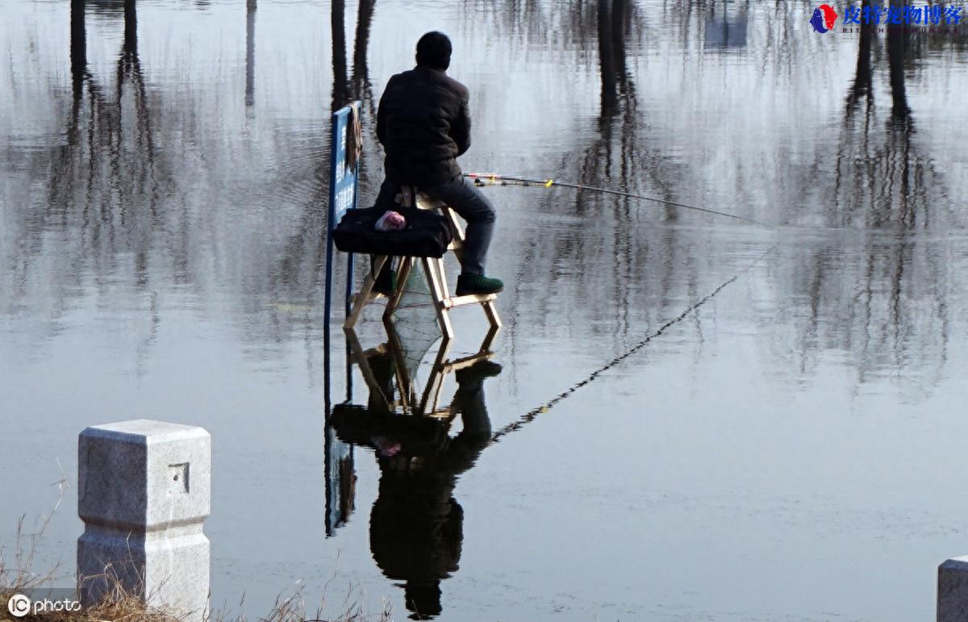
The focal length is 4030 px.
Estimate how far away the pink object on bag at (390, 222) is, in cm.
1890.6
